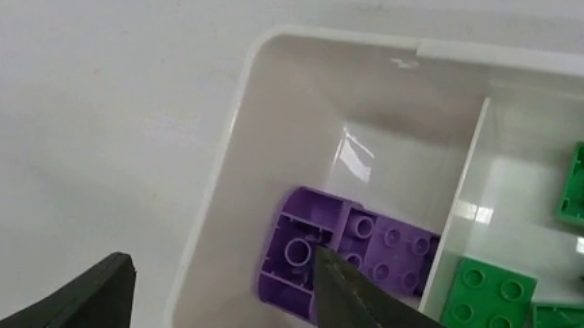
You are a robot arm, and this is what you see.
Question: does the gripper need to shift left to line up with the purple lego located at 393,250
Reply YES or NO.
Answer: NO

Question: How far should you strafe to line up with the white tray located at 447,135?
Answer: 0.106 m right

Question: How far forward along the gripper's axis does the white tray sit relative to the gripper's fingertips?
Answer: around 0.107 m

